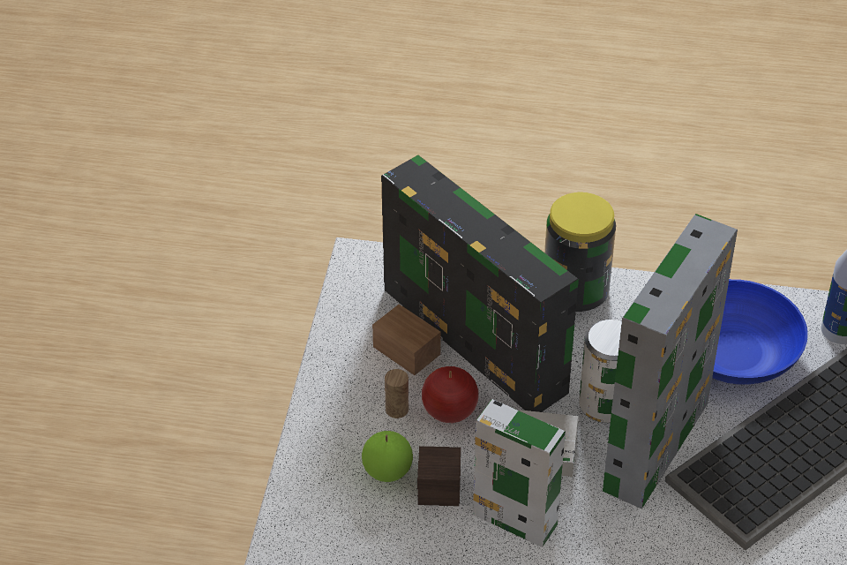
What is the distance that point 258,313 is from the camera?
128.33 inches

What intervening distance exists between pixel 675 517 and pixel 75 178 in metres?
1.844

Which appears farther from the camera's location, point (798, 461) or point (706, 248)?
point (798, 461)

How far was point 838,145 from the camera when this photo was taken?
359.0 cm

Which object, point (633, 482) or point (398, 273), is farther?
point (398, 273)

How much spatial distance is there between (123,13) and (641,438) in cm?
227.7

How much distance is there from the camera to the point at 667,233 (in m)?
3.408

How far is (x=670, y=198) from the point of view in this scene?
11.414 ft

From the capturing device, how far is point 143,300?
328.4cm

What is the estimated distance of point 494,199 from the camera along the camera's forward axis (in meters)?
3.477

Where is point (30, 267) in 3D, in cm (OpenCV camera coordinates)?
(-74.9, -2.8, 334.6)

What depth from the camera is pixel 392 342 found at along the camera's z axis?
219.6 centimetres

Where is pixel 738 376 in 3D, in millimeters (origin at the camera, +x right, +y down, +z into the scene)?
(383, 114, 2137)

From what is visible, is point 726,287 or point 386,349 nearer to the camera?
point 726,287

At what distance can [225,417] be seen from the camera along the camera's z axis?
3084mm

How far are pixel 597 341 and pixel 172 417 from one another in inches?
47.60

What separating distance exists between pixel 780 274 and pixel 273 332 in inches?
37.91

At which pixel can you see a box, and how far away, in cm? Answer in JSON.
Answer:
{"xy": [517, 472], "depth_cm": 194.8}
